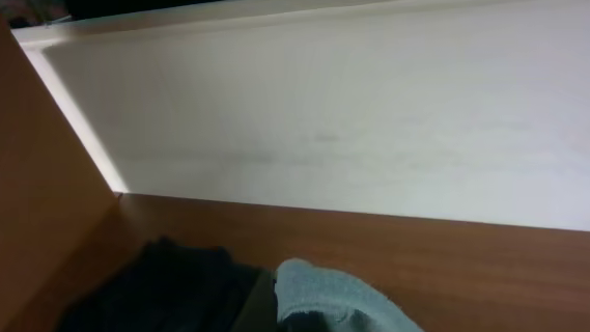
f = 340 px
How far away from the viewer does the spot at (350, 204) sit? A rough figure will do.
~65cm
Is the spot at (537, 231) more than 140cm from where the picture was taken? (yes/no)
no
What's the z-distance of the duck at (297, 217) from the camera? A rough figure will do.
not in the image
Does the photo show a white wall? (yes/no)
yes
